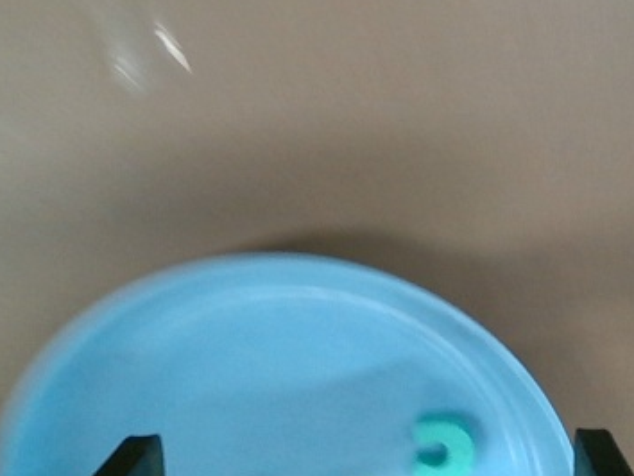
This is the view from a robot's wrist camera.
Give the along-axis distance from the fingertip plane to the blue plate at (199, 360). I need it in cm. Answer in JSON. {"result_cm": 7.3}
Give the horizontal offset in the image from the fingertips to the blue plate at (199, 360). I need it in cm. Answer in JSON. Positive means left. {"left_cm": 6.5}
